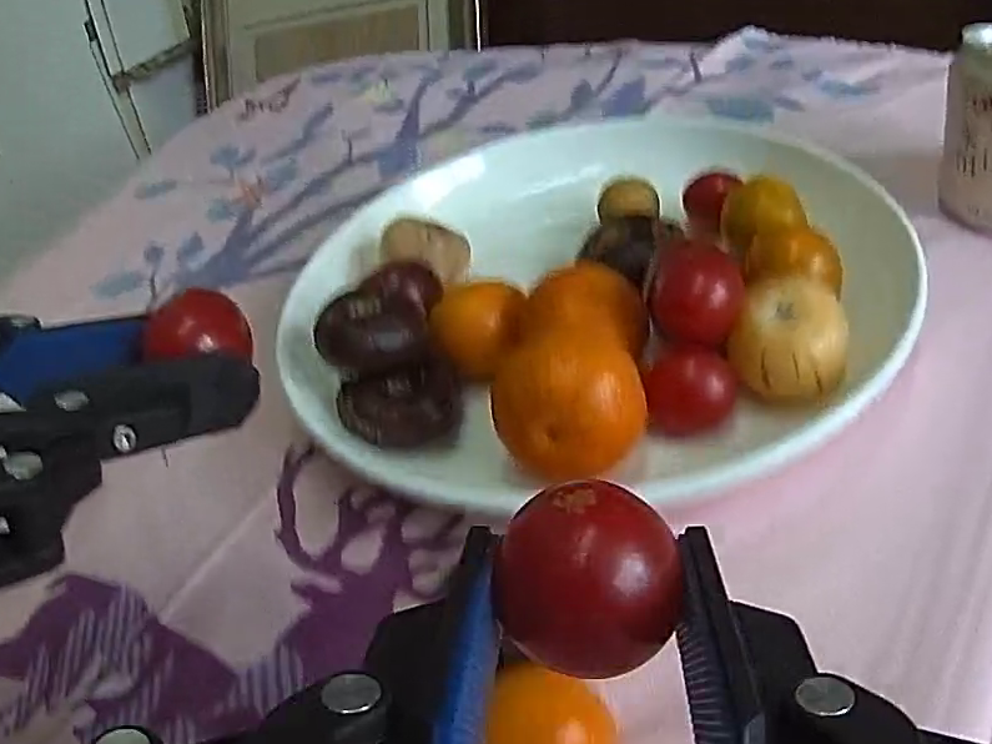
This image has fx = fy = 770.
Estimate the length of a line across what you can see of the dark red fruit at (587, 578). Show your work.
Actual size ~ 3.1 cm
Edge pixels: (587, 481), (587, 679)
Size in the image = 679 - 481 = 198 px
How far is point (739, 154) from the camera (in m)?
0.368
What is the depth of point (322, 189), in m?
0.461
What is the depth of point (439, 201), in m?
0.377
